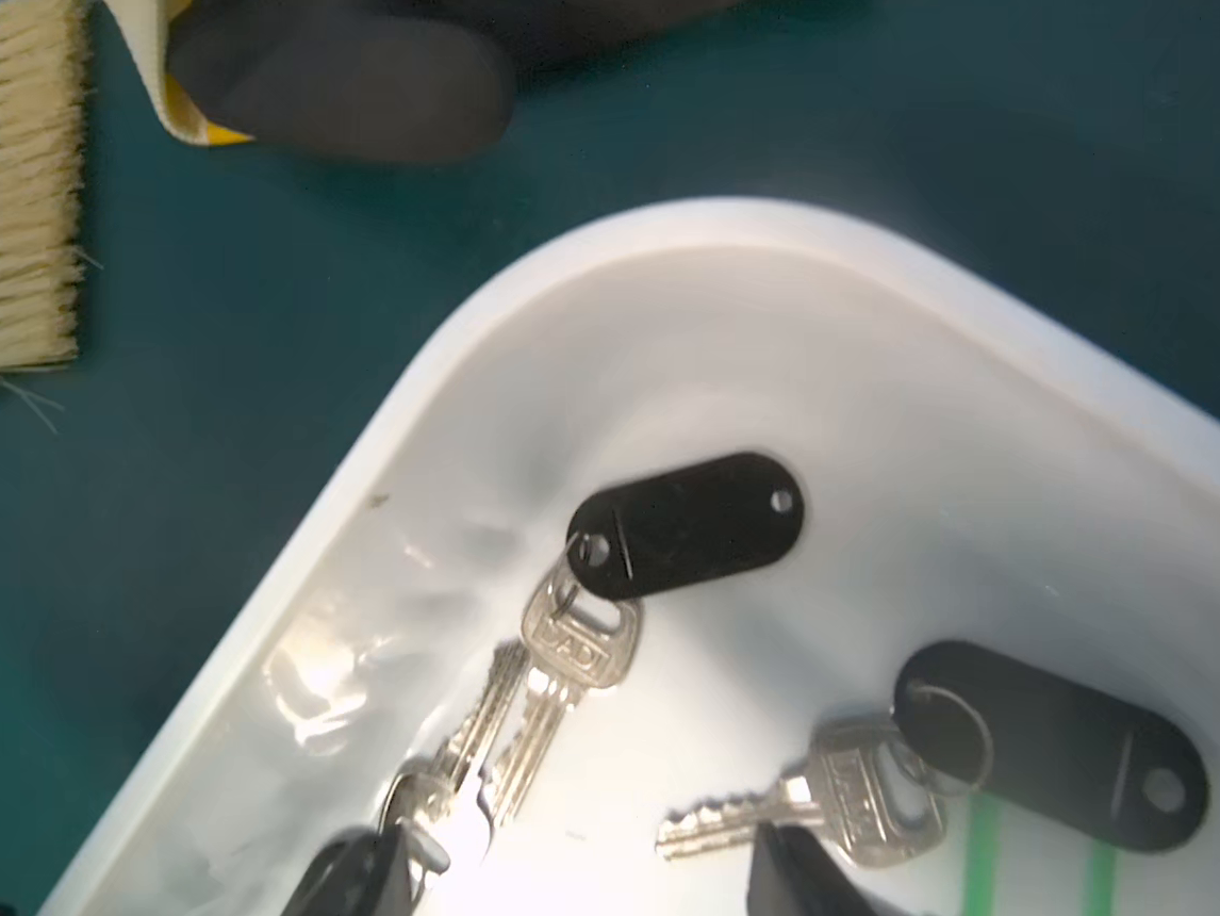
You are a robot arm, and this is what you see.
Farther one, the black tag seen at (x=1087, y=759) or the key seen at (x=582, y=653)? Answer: the key
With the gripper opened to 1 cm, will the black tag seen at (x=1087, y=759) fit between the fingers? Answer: no
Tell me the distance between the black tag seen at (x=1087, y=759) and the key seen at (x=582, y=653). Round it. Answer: 9 cm
